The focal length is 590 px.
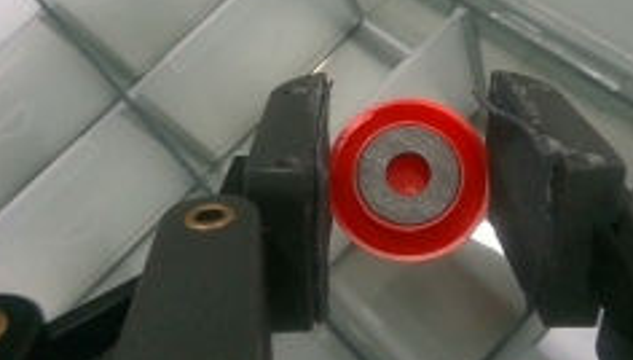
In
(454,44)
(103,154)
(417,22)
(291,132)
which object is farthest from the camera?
(417,22)

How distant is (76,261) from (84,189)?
2.5 centimetres

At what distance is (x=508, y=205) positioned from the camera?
0.088 m

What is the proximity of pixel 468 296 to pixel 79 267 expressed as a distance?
102 mm

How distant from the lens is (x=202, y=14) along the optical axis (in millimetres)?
197

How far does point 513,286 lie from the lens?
0.437ft

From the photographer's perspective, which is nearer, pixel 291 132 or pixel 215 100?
pixel 291 132

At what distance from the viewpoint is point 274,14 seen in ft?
0.497

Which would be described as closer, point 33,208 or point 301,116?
point 301,116

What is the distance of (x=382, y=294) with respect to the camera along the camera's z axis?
0.471ft

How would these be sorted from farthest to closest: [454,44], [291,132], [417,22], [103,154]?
[417,22] → [103,154] → [454,44] → [291,132]

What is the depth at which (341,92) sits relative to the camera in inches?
6.69

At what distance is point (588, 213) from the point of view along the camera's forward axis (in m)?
0.072

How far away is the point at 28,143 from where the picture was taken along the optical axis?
18.7 cm

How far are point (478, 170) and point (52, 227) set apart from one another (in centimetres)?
10.7

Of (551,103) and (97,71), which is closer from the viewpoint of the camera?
(551,103)

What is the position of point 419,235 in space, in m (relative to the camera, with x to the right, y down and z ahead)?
(0.017, 0.009, 0.092)

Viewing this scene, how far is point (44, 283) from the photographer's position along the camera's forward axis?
0.520ft

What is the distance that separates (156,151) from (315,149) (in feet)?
0.271

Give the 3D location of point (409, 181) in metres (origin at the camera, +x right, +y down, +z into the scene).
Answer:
(0.015, 0.000, 0.093)

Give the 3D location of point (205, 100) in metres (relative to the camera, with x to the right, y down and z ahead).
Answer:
(-0.029, -0.021, 0.155)

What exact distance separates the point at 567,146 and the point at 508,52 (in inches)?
2.07

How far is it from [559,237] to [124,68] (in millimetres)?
155
